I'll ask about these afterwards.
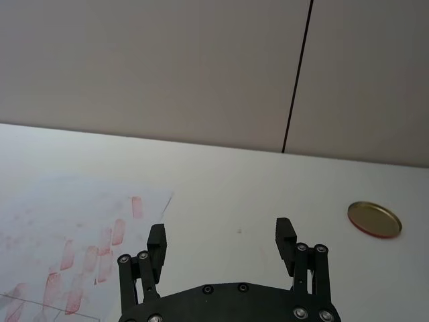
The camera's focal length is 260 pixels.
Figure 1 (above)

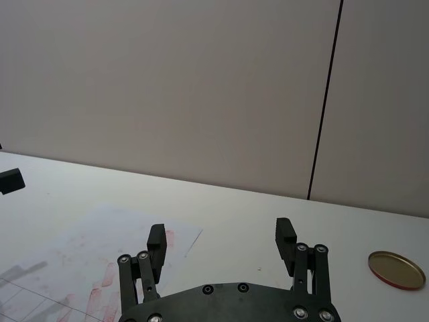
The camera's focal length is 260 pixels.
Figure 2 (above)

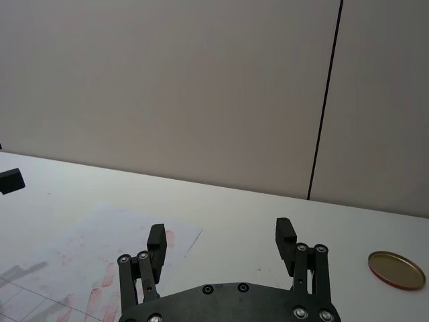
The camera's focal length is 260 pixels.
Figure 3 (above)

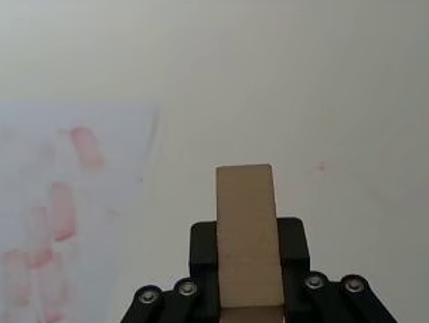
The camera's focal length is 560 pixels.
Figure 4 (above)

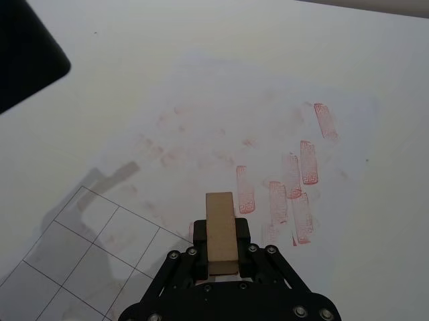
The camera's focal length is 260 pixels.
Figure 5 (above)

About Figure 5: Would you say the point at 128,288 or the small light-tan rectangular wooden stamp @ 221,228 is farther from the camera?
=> point at 128,288
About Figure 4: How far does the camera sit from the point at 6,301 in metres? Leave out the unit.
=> 0.291
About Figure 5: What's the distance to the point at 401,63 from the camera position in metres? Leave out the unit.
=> 0.252
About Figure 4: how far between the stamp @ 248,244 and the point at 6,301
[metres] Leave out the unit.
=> 0.177
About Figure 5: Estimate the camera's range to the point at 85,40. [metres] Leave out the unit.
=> 0.326
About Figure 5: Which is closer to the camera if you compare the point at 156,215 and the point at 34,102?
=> point at 156,215
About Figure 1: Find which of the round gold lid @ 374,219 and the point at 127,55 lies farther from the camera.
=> point at 127,55
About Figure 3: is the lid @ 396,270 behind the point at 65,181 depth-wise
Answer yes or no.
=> no
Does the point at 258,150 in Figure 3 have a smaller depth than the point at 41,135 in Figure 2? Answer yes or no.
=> yes
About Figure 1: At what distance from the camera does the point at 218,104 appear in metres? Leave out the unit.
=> 0.460
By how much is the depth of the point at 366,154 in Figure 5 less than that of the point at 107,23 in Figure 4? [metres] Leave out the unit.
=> 0.218
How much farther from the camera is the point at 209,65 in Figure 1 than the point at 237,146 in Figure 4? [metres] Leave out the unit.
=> 0.086
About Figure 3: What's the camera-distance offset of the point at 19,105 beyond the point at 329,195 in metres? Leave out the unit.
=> 0.158
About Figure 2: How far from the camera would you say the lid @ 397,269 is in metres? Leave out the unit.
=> 0.355
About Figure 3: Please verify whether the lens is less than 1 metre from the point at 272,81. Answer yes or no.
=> yes
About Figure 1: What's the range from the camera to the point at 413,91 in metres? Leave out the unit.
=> 0.389
